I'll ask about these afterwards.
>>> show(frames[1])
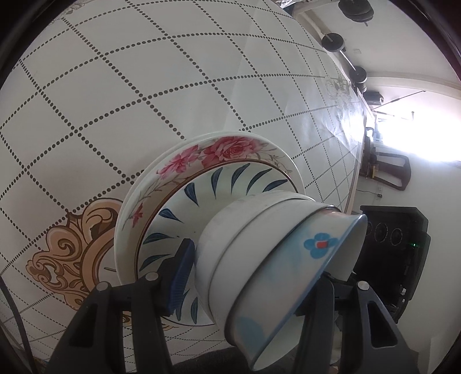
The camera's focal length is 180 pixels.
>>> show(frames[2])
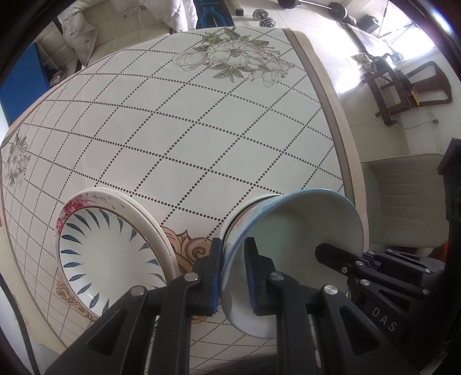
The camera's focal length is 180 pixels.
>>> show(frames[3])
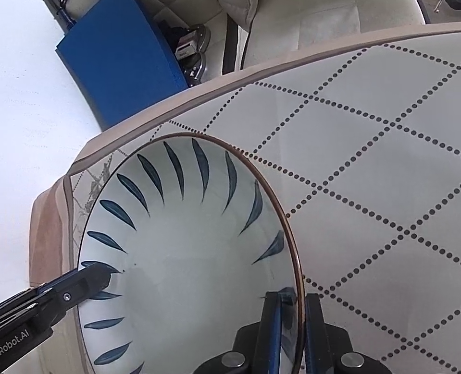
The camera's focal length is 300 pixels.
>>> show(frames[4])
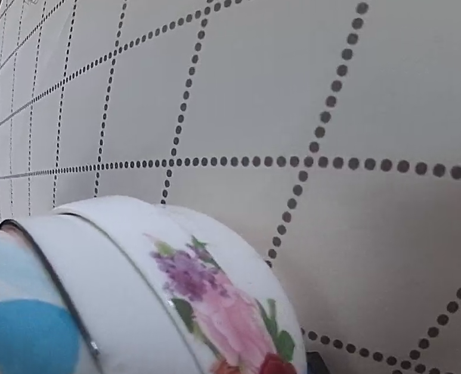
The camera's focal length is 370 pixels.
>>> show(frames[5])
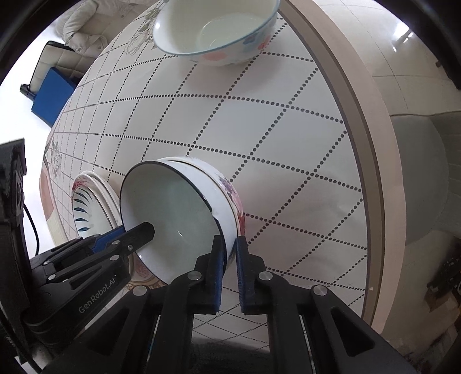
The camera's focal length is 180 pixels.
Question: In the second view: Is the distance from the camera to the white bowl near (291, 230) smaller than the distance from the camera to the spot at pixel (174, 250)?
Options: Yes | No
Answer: Yes

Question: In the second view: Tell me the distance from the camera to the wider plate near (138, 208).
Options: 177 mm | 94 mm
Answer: 177 mm

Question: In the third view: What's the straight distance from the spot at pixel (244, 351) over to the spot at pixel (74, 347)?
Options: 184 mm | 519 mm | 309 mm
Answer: 519 mm

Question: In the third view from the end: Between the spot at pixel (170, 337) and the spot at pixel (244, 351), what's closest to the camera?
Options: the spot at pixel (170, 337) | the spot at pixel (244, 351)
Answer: the spot at pixel (244, 351)

